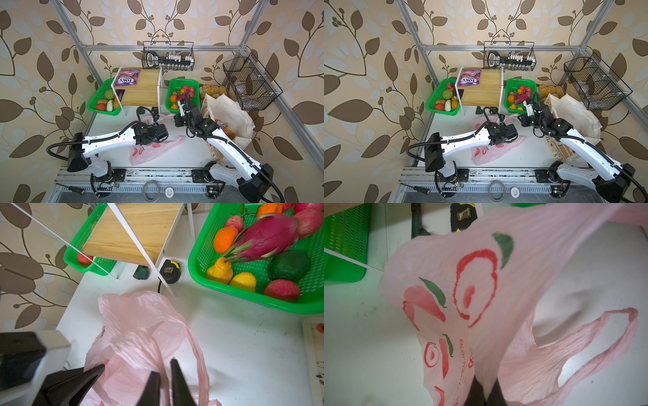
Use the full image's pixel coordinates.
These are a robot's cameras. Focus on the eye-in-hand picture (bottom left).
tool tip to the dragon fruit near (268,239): 329 mm
